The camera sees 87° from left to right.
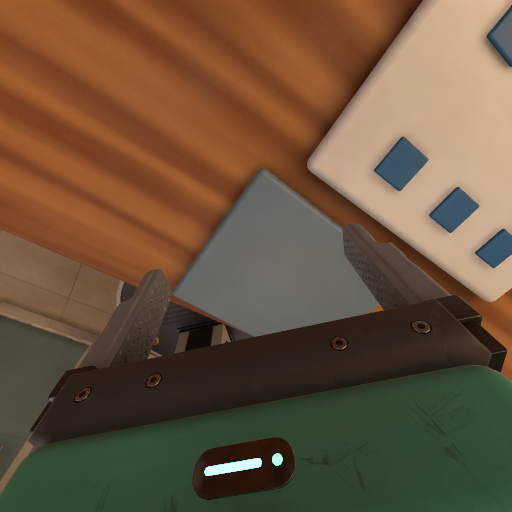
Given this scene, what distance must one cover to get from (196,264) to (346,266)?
0.122 metres

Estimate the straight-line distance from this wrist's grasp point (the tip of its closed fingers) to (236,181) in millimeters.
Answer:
64

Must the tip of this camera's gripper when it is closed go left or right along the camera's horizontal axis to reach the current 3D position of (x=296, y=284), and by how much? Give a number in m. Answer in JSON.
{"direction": "right", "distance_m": 0.036}

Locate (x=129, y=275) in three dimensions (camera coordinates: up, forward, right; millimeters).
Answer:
(-16, 225, -106)

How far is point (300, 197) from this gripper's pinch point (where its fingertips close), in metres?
0.063

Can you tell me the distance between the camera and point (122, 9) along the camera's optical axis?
5.72 inches

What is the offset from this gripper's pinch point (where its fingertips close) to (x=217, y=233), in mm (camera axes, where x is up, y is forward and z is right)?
(20, 37, -27)

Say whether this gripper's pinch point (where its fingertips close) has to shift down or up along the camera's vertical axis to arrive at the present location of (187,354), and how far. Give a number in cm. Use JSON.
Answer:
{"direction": "down", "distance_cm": 2.5}

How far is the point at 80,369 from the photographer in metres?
0.097

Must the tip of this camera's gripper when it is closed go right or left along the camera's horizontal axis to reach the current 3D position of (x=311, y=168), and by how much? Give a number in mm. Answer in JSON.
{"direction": "right", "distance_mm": 39}

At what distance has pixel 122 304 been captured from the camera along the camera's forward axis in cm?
13.6

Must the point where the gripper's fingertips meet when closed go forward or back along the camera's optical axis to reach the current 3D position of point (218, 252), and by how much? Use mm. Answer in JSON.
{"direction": "forward", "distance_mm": 44}

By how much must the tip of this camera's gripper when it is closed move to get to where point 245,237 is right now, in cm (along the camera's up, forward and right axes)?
(1.7, 3.9, -0.6)

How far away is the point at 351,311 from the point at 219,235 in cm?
13.9

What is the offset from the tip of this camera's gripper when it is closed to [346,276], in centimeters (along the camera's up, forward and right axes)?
(-1.4, 6.1, 7.8)

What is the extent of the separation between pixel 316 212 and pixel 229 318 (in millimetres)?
120

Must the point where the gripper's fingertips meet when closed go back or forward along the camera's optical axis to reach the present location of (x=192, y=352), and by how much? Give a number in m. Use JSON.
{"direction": "back", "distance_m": 0.087}

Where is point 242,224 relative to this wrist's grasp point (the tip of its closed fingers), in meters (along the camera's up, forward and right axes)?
(0.027, 0.034, -0.008)

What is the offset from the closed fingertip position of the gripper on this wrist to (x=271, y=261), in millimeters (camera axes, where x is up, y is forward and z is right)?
(-1, 50, 14)

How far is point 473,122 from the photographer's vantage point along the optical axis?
16.9 centimetres
